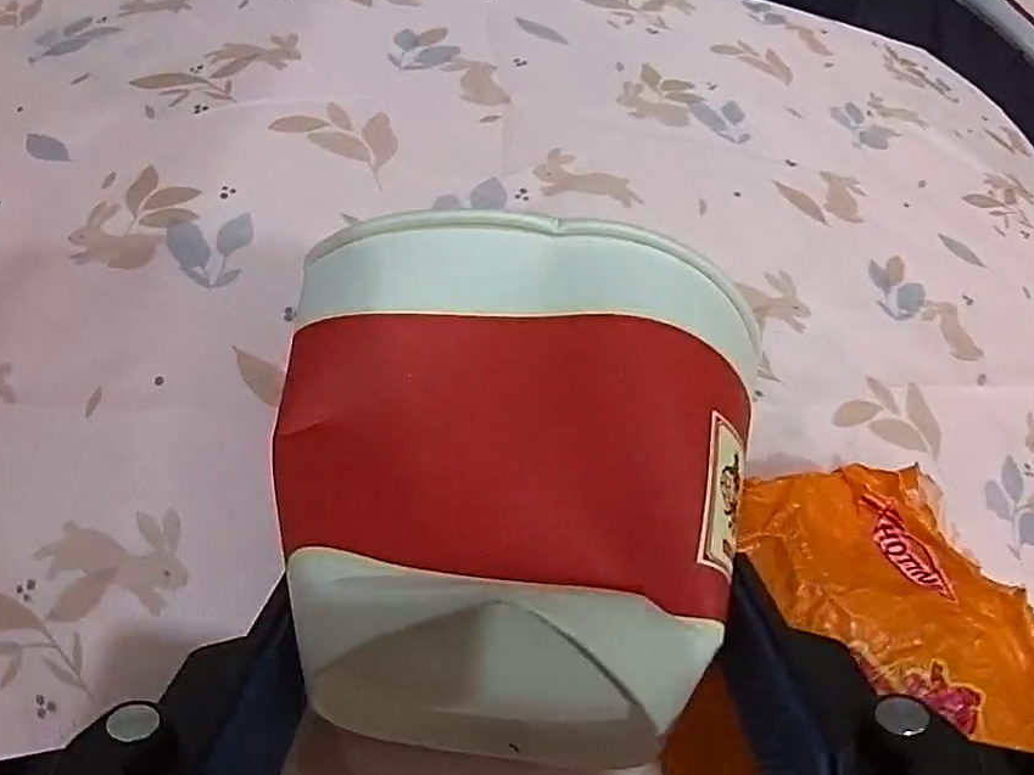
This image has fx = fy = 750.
Which is nearer to the camera, would you say: the paper cup or the pink tablecloth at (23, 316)? Format: JSON
=> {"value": "paper cup"}
Please work out how wide the paper cup is. (Unit: centimetres) Format: JSON
=> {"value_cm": 6.8}
